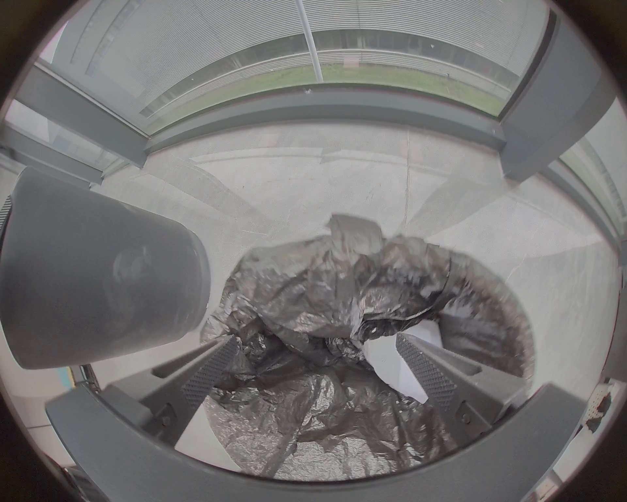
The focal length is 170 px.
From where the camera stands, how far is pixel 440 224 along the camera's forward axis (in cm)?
28.1

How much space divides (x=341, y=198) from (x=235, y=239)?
10.00 inches

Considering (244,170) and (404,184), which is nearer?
(404,184)

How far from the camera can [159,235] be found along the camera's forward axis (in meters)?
0.263

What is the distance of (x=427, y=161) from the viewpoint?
299 millimetres

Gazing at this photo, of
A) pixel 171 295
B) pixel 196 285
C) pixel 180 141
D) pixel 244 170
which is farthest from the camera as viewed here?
pixel 180 141

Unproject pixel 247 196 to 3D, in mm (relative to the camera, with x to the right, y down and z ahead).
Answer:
(-156, -134, 382)

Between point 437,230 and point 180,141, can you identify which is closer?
point 437,230

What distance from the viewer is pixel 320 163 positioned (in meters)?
0.351

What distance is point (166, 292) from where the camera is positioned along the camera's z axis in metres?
0.248

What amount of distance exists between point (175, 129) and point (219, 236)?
0.560 meters

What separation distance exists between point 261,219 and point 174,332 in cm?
31.3

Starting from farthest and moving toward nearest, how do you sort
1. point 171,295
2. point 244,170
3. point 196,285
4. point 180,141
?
point 180,141
point 244,170
point 196,285
point 171,295

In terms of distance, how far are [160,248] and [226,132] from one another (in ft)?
1.368

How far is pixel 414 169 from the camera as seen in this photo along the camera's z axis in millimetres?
304

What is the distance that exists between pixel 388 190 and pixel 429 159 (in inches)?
5.20

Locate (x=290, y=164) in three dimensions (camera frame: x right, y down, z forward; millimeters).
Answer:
(-51, -202, 367)

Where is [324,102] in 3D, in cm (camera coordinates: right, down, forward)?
(2.7, -35.7, 32.4)

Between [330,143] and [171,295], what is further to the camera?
[330,143]

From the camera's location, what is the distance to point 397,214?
0.303 meters

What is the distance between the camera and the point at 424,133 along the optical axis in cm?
30.5

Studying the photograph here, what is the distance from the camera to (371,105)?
29.7 centimetres

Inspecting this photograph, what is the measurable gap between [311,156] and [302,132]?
8.6cm
